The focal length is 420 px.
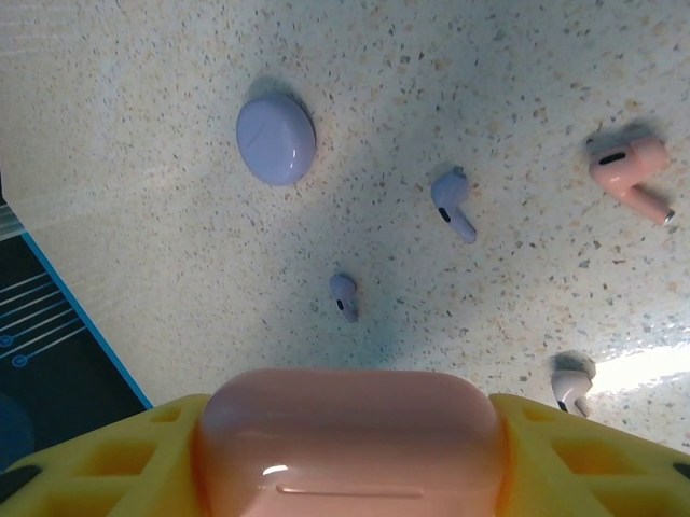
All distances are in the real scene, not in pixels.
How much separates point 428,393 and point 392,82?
0.153 meters

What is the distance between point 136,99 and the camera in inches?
12.31

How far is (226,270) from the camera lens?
0.336 m

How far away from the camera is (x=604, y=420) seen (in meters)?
0.193

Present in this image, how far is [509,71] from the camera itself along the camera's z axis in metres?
0.158

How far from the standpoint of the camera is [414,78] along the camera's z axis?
0.181 metres

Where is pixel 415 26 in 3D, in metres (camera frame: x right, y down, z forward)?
(0.028, -0.097, 0.171)

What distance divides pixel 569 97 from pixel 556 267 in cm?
6.8

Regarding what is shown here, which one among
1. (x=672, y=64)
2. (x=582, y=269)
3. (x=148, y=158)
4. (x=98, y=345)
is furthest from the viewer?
(x=98, y=345)

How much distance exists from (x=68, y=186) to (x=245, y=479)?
0.502m

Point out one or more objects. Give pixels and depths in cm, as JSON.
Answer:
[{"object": "salmon-orange charging case", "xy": [350, 441], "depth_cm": 6.9}]

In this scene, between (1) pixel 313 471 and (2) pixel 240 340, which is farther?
(2) pixel 240 340

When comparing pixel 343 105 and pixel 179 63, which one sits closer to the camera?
pixel 343 105

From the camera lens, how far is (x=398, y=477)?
6.9 cm

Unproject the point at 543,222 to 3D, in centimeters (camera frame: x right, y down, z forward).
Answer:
(8.1, -1.7, 17.3)

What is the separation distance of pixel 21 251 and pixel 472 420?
2.710ft

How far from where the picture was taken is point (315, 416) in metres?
0.071

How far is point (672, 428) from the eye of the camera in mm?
176
